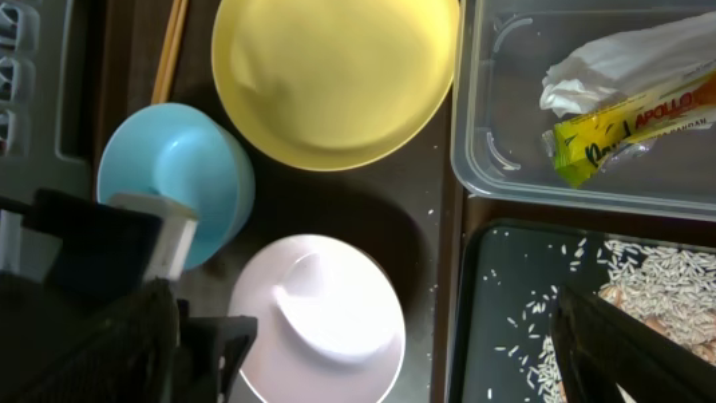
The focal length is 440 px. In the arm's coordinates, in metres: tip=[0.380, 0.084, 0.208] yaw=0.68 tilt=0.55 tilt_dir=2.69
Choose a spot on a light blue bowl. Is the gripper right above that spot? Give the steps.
Light blue bowl: pixel (173, 157)
Where the gripper would land: (439, 231)
Error right in the image ≈ -0.214 m
Error up in the image ≈ 0.053 m
Image right, in the arm's axes = (cos(yaw), sin(yaw)) = (cos(0.68), sin(0.68)) = (0.778, 0.629)
Image up, in the arm's axes = (-sin(yaw), cos(yaw)) = (-0.629, 0.778)
Move = error right · image right + error up · image up = -0.214 · (0.778, 0.629) + 0.053 · (-0.629, 0.778) = (-0.200, -0.093) m
Target = tip + move = (0.380, 0.084) + (-0.200, -0.093) = (0.180, -0.009) m
Distance to move = √((-0.200)² + (-0.093)²) = 0.221 m
Lined up (within 0.02 m)? 0.221 ≥ 0.02, so no
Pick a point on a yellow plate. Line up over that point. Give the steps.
Yellow plate: pixel (337, 20)
Where the gripper would land: (439, 231)
Error right in the image ≈ -0.072 m
Error up in the image ≈ 0.154 m
Image right, in the arm's axes = (cos(yaw), sin(yaw)) = (cos(0.68), sin(0.68)) = (0.778, 0.629)
Image up, in the arm's axes = (-sin(yaw), cos(yaw)) = (-0.629, 0.778)
Move = error right · image right + error up · image up = -0.072 · (0.778, 0.629) + 0.154 · (-0.629, 0.778) = (-0.153, 0.075) m
Target = tip + move = (0.380, 0.084) + (-0.153, 0.075) = (0.227, 0.159) m
Distance to move = √((-0.153)² + 0.075²) = 0.170 m
Lined up already (within 0.02 m)? 0.170 ≥ 0.02, so no
